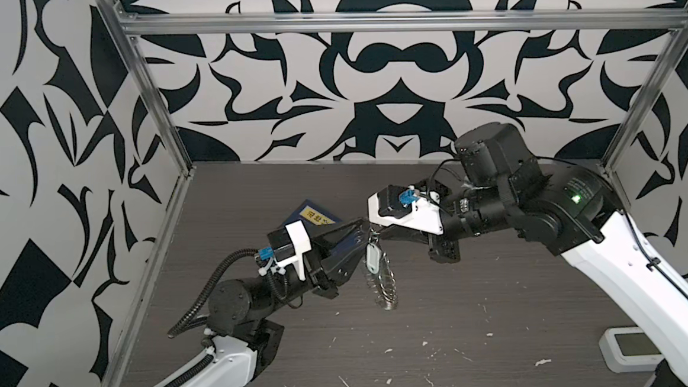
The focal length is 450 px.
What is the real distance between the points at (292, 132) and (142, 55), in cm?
38.1
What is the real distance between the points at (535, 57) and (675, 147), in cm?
37.3
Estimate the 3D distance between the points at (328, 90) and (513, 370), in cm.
75.4
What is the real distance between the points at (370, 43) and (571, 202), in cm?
71.2
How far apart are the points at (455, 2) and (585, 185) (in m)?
0.64
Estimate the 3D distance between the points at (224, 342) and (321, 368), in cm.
33.2
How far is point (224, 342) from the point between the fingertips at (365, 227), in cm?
24.2
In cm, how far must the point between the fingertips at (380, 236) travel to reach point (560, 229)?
25.3
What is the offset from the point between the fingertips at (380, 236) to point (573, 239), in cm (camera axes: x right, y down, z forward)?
18.8, -0.8, -18.0
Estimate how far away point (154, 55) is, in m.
1.01
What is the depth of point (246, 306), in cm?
55.2
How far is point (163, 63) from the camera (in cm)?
101.7
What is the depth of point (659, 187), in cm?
107.6
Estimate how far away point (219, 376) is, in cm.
54.5
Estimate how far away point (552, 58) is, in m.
1.04
